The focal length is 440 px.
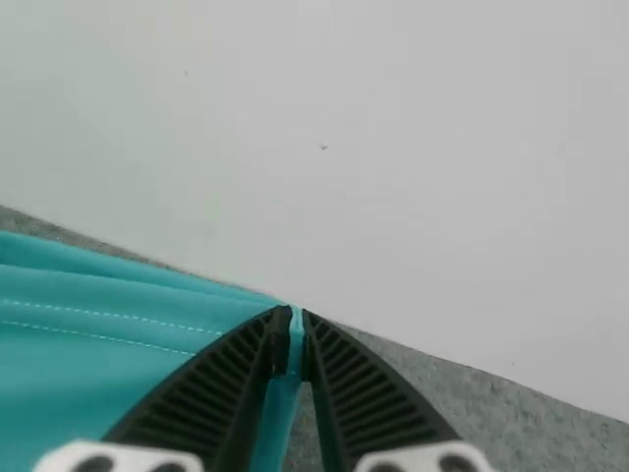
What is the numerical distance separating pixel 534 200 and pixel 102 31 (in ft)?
0.825

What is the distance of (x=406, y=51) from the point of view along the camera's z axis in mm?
215

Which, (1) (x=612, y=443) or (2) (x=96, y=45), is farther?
(1) (x=612, y=443)

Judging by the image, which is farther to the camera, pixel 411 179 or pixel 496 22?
pixel 411 179

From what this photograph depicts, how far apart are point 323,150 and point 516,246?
0.477 feet

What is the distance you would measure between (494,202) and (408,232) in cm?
5.6

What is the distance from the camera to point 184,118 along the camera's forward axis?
24.2 centimetres

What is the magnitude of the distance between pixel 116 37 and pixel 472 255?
245 mm

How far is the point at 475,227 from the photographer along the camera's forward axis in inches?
11.28

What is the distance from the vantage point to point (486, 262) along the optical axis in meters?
0.306

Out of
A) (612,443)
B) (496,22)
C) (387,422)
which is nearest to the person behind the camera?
(387,422)

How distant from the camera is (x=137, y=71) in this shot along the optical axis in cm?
22.5

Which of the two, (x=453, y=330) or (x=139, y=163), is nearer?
(x=139, y=163)

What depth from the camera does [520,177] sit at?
0.850ft

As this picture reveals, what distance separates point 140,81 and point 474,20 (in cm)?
16.6

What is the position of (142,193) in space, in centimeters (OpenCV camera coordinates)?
(-11.2, -2.7, 27.6)

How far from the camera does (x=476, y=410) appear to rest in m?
0.335

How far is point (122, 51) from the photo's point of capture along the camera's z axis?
0.717ft

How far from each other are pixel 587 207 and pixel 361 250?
14.1 cm

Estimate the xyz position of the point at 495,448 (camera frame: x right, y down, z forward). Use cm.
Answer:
(12.3, 15.2, 31.9)

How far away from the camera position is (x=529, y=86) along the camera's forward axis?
22.3 cm

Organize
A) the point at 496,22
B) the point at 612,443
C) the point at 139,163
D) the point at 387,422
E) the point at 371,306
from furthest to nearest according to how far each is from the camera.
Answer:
the point at 612,443
the point at 371,306
the point at 139,163
the point at 496,22
the point at 387,422

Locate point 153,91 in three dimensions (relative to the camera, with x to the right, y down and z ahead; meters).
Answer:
(-0.089, -0.076, 0.232)
